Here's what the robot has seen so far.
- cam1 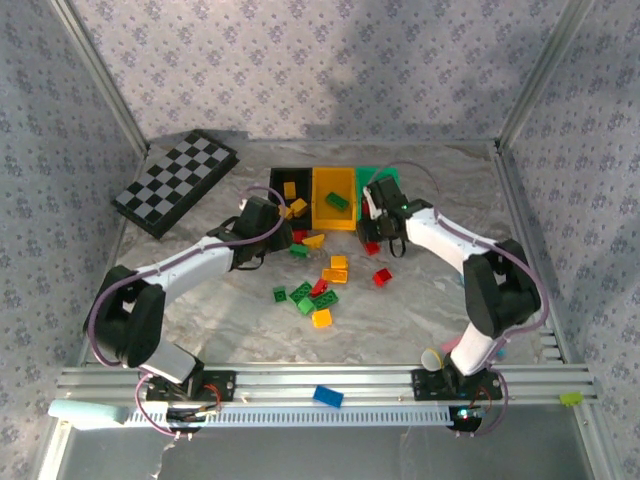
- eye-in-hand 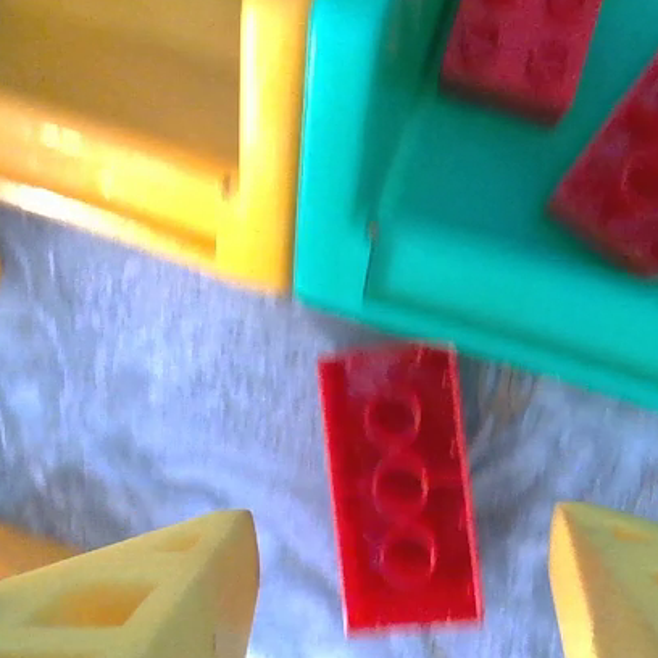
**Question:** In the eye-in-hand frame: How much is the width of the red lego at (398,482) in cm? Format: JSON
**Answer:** {"answer_cm": 3.2}

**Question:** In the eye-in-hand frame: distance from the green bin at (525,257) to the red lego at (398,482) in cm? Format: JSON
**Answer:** {"answer_cm": 6.2}

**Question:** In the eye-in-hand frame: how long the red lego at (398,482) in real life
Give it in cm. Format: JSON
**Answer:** {"answer_cm": 6.5}

